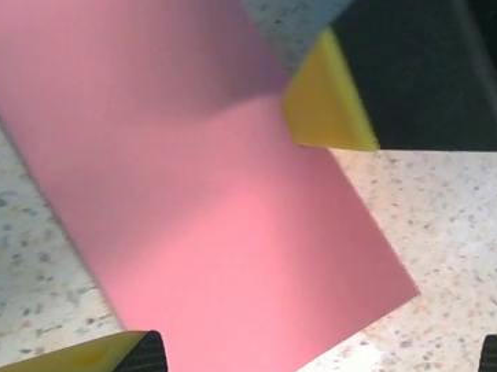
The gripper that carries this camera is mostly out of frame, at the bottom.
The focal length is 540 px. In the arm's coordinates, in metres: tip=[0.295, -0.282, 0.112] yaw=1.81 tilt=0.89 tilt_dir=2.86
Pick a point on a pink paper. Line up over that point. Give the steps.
Pink paper: at (126, 72)
Going straight down, the gripper lands at: (164, 334)
Gap right in the picture ≈ -0.022 m
Gap up in the picture ≈ 0.088 m
Picture right, in the arm's axes = (cos(yaw), sin(yaw)) = (cos(1.81), sin(1.81)) = (-0.237, 0.972)
Picture up, in the arm's axes = (-sin(yaw), cos(yaw)) = (-0.972, -0.237)
Move = gap right × picture right + gap up × picture up = -0.022 × (-0.237, 0.972) + 0.088 × (-0.972, -0.237) = (-0.080, -0.042) m
Target = tip + move = (0.295, -0.282) + (-0.080, -0.042) = (0.215, -0.324) m
Distance to move = √((-0.080)² + (-0.042)²) = 0.090 m
Already lined up (within 0.02 m)? 0.090 ≥ 0.02, so no
